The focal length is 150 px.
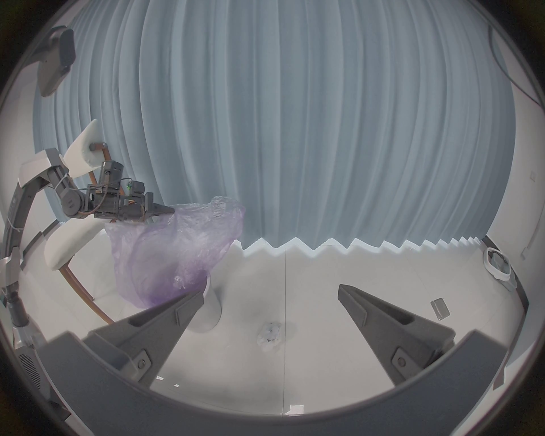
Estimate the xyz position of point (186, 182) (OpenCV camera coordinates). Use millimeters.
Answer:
(-438, -187, 679)

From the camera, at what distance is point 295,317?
49.3cm

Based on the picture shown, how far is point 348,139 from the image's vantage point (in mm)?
492

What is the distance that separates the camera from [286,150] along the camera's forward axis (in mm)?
538

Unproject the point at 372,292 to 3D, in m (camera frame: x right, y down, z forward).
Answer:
(0.445, 0.324, 0.528)

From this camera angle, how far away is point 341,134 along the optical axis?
470 millimetres

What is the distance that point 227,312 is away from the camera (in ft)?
1.711

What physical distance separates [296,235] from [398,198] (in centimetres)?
57.4

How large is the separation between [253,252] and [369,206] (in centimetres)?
64.6

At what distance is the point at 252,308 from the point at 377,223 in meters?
0.738

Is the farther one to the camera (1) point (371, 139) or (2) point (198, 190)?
(2) point (198, 190)

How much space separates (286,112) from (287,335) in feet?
2.628

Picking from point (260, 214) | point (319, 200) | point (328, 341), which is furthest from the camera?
point (260, 214)

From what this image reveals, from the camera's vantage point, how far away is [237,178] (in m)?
0.574

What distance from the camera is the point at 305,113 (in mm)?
480

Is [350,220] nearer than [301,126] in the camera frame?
No

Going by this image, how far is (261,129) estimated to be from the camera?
0.516 metres

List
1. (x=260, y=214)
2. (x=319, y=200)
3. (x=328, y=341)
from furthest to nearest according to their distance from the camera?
(x=260, y=214) → (x=319, y=200) → (x=328, y=341)

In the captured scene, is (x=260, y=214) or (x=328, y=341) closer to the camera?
(x=328, y=341)

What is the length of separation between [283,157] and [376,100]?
433 mm

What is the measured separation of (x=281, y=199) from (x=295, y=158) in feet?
0.600

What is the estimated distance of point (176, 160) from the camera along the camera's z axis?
0.601m

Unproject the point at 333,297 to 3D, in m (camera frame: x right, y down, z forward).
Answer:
(0.262, 0.329, 0.544)
